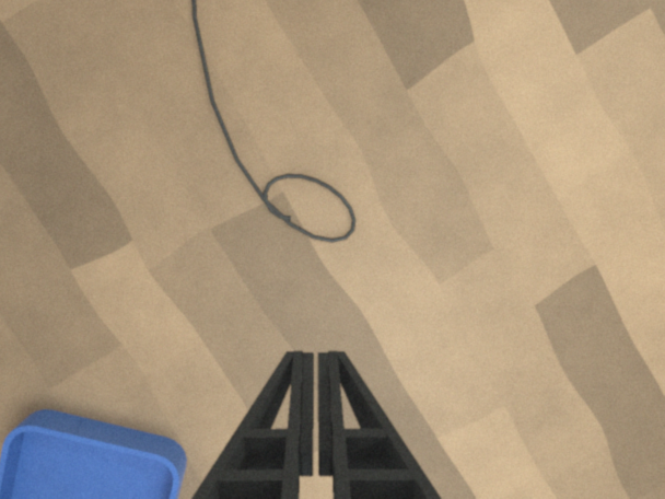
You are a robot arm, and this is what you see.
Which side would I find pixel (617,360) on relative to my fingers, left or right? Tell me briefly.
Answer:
Right, no doubt.
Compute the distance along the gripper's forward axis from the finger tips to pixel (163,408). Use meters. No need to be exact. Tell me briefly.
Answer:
Looks like 0.19 metres.
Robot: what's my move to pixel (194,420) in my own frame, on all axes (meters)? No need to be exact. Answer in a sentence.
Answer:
I'd say 0.08 metres left, 0.18 metres down and 0.19 metres forward.
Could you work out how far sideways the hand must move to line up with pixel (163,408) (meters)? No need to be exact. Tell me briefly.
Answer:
Around 0.11 metres left.
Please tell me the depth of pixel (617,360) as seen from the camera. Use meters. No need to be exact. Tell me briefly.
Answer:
Approximately 0.34 metres.
